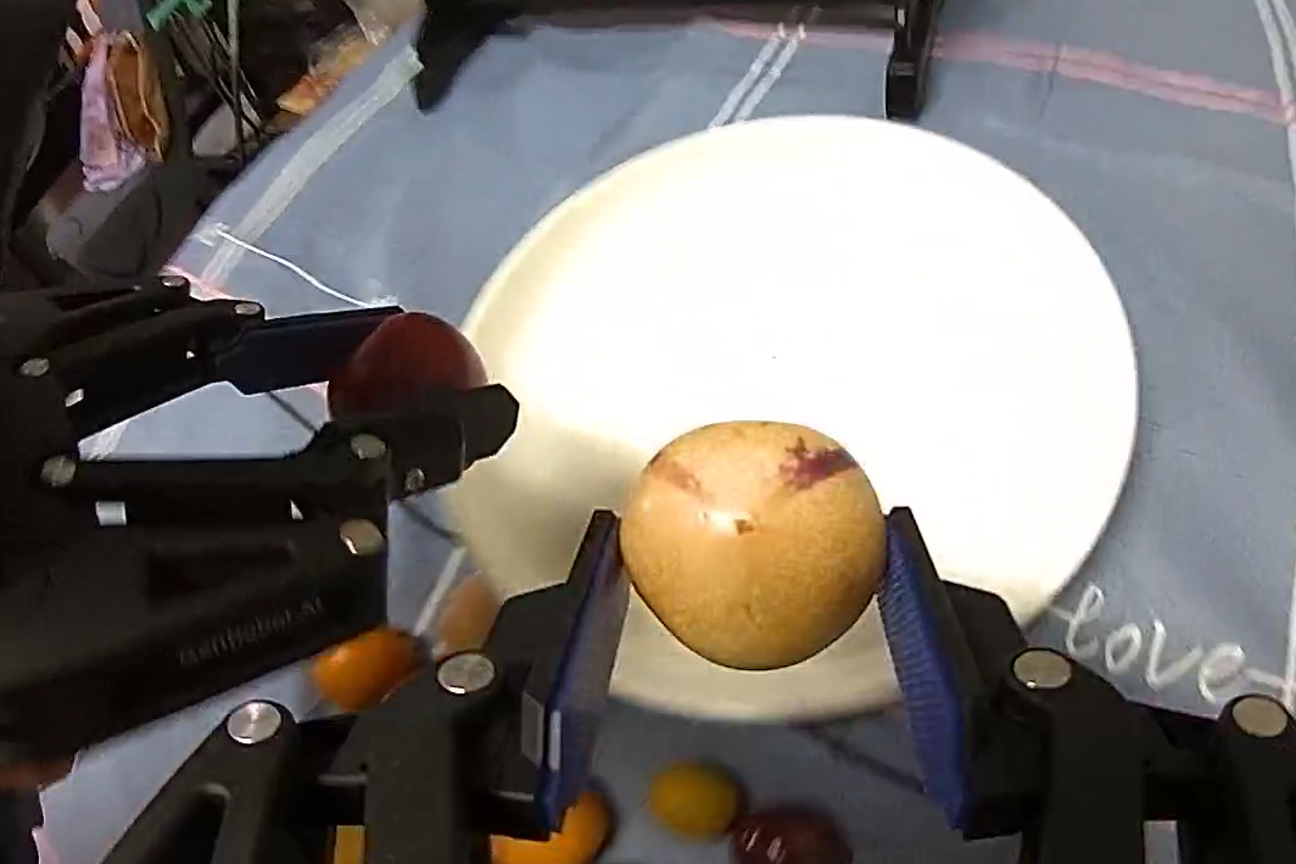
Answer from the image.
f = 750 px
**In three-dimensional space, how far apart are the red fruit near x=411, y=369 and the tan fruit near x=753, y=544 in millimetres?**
100

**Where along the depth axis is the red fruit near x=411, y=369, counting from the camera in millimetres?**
157

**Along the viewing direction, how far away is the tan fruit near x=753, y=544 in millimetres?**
98

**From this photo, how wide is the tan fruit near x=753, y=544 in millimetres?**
39

